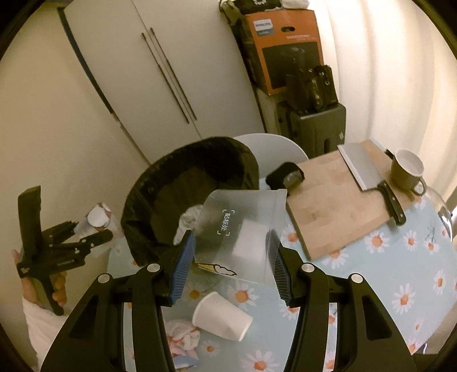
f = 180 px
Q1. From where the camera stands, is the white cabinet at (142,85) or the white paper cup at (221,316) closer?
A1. The white paper cup

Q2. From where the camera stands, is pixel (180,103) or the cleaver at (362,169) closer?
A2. The cleaver at (362,169)

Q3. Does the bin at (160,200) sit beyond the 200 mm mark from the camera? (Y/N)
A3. Y

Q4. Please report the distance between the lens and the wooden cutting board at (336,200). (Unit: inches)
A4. 13.3 in

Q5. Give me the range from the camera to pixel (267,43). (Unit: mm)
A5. 672 mm

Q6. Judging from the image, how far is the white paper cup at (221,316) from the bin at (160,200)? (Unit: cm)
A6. 27.6 cm

